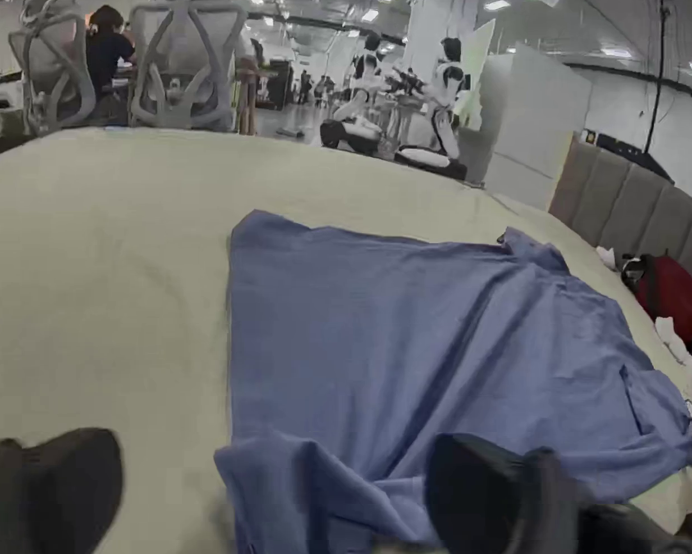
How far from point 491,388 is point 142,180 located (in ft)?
1.85

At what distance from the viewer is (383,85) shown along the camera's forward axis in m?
3.25

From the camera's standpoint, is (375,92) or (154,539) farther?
(375,92)

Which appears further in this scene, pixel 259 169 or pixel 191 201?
pixel 259 169

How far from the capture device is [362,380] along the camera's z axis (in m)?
0.22

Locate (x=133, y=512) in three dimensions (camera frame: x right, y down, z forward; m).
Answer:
(-0.094, 0.113, 0.099)

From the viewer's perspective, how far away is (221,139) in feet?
2.72

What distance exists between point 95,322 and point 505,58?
3899 millimetres

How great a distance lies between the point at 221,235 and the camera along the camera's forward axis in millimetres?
343

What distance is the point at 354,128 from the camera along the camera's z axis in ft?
11.56

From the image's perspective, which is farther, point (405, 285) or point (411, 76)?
point (411, 76)

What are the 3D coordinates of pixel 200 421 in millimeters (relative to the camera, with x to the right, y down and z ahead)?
(-80, 83, 156)

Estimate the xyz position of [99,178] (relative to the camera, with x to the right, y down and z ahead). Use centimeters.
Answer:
(-41.2, -17.8, 41.8)

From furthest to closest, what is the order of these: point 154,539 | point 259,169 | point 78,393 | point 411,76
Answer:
1. point 411,76
2. point 259,169
3. point 78,393
4. point 154,539

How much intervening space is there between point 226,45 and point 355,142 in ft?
8.68

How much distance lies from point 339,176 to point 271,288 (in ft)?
1.60

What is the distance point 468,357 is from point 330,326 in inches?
4.79

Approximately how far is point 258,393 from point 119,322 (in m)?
0.12

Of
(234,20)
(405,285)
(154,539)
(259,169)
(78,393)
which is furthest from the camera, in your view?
(234,20)

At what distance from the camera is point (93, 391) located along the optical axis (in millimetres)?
141

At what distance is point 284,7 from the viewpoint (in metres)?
5.08

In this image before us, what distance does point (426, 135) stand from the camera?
3.39 meters

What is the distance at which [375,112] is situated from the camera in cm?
384.3
